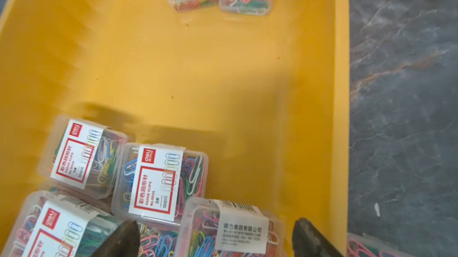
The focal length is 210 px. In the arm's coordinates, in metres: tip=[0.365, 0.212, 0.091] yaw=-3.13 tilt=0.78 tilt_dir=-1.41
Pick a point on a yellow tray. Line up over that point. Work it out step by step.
Yellow tray: pixel (227, 85)
Where the gripper would land: (225, 216)
Error right in the image ~ -0.002 m
Error up in the image ~ 0.099 m
Image right, in the arm's axes = (cos(yaw), sin(yaw)) = (cos(-3.13), sin(-3.13)) = (-1.000, -0.012)
Image up, in the arm's axes = (-sin(yaw), cos(yaw)) = (0.012, -1.000)
Move = error right * image right + error up * image up = -0.002 * (-1.000, -0.012) + 0.099 * (0.012, -1.000) = (0.003, -0.099) m
Goal = tip + move = (0.365, 0.212) + (0.003, -0.099) = (0.368, 0.113) m
Length of the move = sqrt(0.003**2 + (-0.099)**2) = 0.099 m
Lined up before moving (within 0.02 m)? 0.099 >= 0.02, so no
